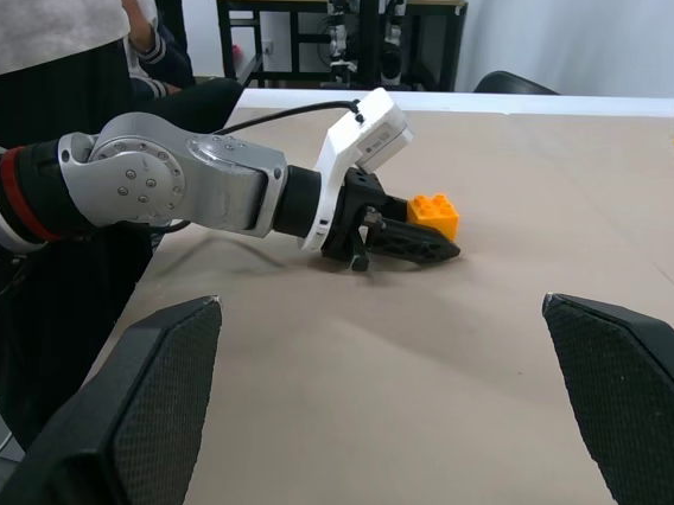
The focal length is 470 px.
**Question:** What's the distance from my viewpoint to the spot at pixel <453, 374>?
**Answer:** 256 mm

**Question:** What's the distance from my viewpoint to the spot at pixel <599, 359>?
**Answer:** 81 mm

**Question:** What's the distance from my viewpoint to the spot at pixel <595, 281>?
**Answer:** 334 mm

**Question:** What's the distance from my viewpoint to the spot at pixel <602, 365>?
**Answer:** 80 mm

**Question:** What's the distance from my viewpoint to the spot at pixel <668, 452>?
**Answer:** 65 mm

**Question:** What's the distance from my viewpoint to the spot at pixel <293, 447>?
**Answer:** 215 mm

